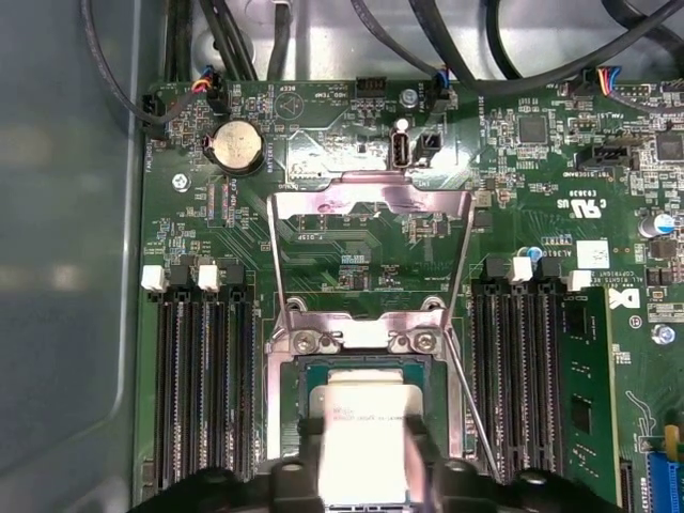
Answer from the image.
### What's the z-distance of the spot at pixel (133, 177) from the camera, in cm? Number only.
17.0

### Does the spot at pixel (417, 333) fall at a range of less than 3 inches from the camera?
no

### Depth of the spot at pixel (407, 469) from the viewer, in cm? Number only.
14.9

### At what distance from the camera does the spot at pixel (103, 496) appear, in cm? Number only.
14.9

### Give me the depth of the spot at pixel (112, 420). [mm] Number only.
154

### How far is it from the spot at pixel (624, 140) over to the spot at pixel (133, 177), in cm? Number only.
20.3

